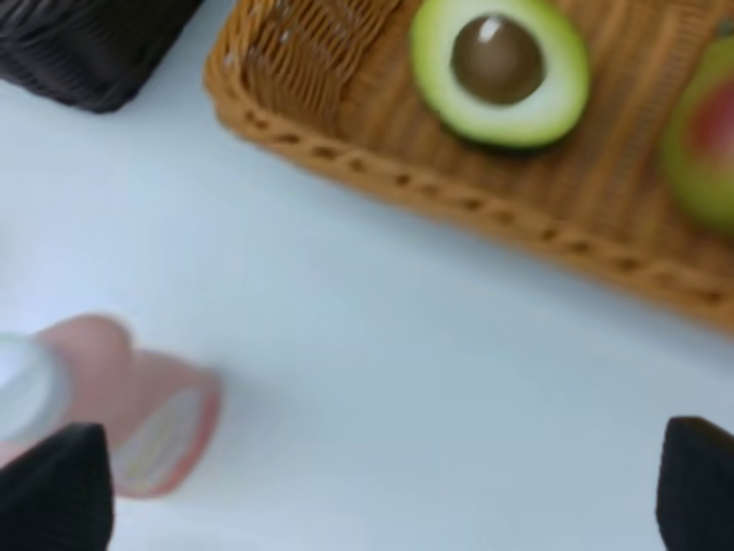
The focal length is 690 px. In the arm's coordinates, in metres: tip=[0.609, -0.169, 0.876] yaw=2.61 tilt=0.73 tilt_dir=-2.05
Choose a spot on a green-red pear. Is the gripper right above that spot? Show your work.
Green-red pear: pixel (702, 138)
Where the gripper would land: (398, 494)
Error right in the picture ≈ 0.105 m
Error up in the picture ≈ 0.113 m
Picture right, in the arm's axes = (cos(yaw), sin(yaw)) = (cos(2.61), sin(2.61)) = (-0.862, 0.507)
Picture up, in the arm's axes = (-sin(yaw), cos(yaw)) = (-0.507, -0.862)
Move = error right × picture right + error up × picture up = 0.105 × (-0.862, 0.507) + 0.113 × (-0.507, -0.862) = (-0.148, -0.044) m
Goal = tip + move = (0.609, -0.169) + (-0.148, -0.044) = (0.461, -0.213) m
Distance to move = √((-0.148)² + (-0.044)²) = 0.154 m
Lined up (within 0.02 m)? 0.154 ≥ 0.02, so no
